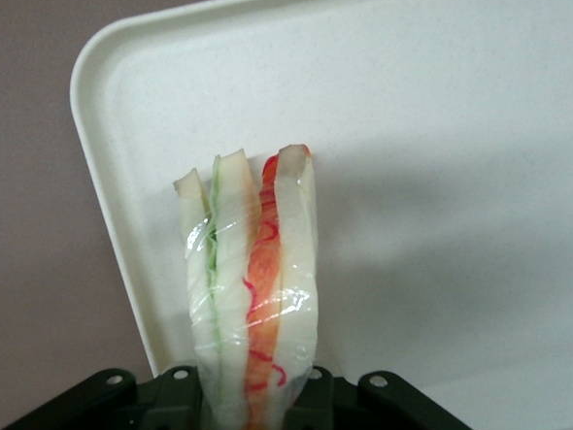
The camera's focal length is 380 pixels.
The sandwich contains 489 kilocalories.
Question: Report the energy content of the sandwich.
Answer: The sandwich contains 489 kilocalories.

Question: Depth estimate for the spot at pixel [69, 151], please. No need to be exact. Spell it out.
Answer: One hundred eighty-two millimetres

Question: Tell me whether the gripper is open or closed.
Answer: Closed around the sandwich

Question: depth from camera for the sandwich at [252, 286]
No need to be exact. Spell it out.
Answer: One hundred eighteen millimetres

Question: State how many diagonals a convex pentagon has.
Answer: A convex pentagon has five diagonals.

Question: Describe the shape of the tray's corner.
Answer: The tray's corner is rounded.

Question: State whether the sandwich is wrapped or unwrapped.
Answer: Wrapped in clear plastic

